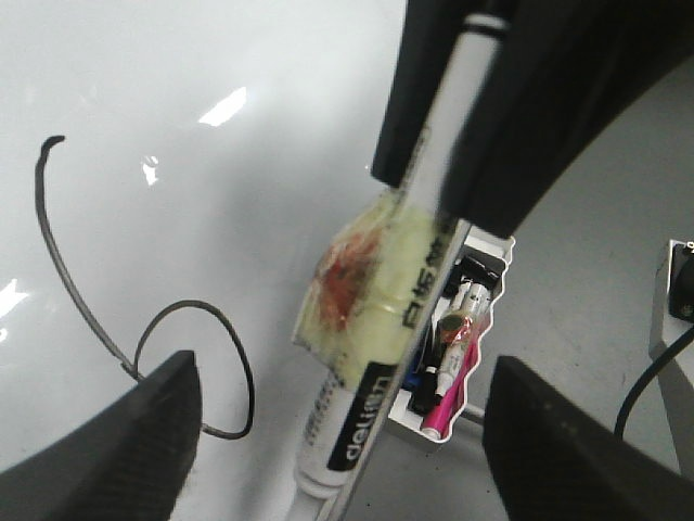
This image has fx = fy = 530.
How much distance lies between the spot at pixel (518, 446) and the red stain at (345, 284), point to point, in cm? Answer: I'd say 4.4 centimetres.
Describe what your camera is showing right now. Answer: My black gripper fingers hold a white deli-branded pen with a yellowish label and a red mark above a pale grey surface, with a white tray of pens behind it, a dark cable on the left and another on the right.
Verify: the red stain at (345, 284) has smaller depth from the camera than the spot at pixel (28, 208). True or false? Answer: true
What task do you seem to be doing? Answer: I seem to be picking up or moving a white correction pen, perhaps to or from a small white tray of pens.
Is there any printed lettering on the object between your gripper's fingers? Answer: Yes, there is dark printed lettering on it.
